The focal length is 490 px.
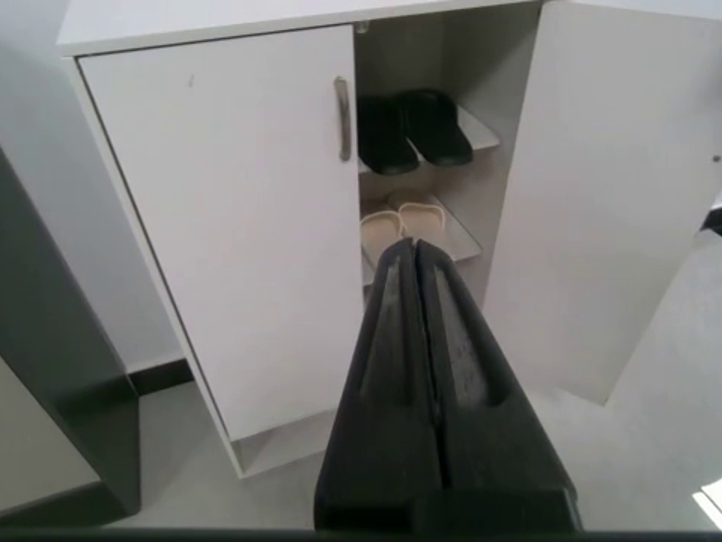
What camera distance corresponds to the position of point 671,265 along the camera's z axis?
23.82 inches

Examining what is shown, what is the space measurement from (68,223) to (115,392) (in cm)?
30.8

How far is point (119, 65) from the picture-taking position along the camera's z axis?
1.377ft

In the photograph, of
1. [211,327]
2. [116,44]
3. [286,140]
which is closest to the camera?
[116,44]

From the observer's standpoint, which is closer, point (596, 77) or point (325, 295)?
point (596, 77)

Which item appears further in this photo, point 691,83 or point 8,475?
point 8,475

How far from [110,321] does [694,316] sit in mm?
1228

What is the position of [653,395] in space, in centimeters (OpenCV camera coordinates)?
(58.7, 24.9, 98.7)

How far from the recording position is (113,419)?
84.8 cm

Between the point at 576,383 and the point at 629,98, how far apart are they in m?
0.467

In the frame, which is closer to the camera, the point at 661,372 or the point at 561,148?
the point at 561,148

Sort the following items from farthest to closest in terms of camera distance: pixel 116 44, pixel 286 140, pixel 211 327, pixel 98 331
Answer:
pixel 98 331 > pixel 211 327 > pixel 286 140 > pixel 116 44

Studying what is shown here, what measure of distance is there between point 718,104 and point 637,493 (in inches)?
26.97

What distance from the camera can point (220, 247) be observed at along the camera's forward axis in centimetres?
56.3

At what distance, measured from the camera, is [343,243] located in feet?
2.029

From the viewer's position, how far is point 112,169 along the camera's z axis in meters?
0.475

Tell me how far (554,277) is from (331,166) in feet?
1.197

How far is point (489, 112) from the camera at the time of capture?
0.676 metres

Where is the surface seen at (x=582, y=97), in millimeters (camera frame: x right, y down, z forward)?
(242, -189, 543)

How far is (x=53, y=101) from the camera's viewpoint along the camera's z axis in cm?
66.3

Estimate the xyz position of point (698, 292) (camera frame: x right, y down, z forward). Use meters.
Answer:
(0.802, 0.052, 1.170)

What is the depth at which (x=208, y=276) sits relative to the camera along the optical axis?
22.92 inches

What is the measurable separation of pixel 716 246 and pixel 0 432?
1.543 m
